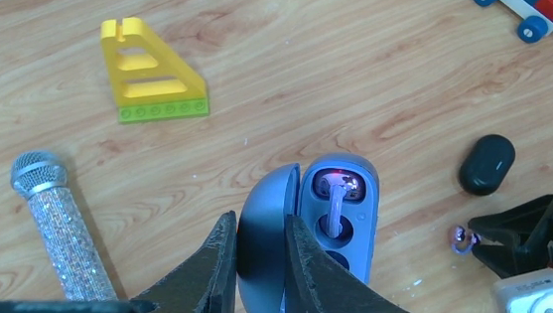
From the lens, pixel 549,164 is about 438 millimeters away.
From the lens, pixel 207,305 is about 74 millimeters away.
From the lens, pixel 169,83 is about 440 millimeters away.
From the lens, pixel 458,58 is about 478 millimeters away.
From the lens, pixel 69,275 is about 377 millimeters away.
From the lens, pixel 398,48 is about 483 millimeters away.
